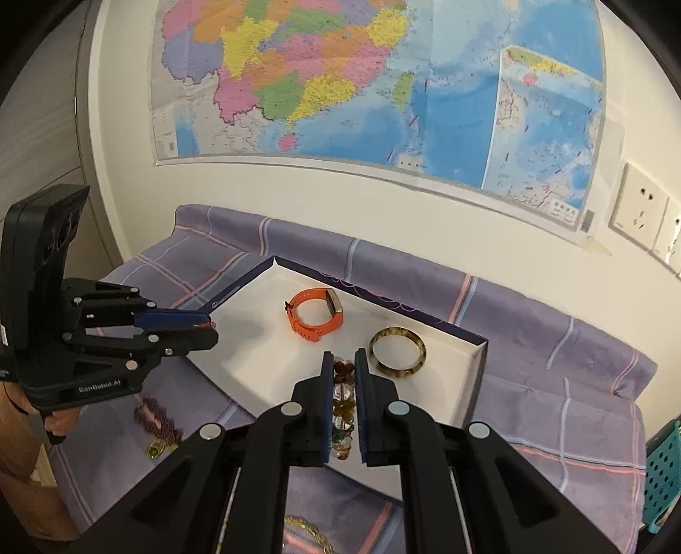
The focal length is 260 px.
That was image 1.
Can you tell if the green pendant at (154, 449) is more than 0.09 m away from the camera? Yes
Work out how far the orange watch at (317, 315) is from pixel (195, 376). 0.158 m
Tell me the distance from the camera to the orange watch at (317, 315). 0.309 m
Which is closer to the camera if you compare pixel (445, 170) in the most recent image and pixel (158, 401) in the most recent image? Pixel (158, 401) in the most recent image
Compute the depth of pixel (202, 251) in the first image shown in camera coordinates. 0.418 m
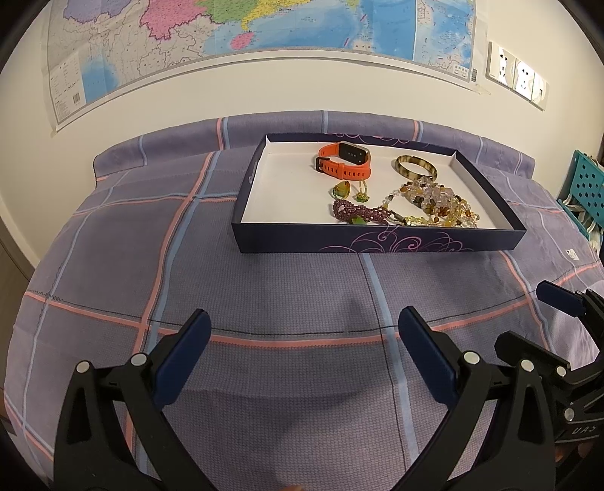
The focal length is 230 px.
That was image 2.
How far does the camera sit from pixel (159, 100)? 0.295 m
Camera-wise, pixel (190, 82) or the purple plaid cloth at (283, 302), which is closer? The purple plaid cloth at (283, 302)
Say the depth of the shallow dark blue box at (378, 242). 0.176 m
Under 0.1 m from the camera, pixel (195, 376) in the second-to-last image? No
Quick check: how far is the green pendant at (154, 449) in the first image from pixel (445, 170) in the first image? 0.429 m
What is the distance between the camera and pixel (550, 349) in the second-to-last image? 0.276 m
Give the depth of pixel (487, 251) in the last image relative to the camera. 0.186 m
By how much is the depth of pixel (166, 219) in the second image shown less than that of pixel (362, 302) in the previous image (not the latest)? 0.101 m
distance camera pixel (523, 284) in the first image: 0.285 m
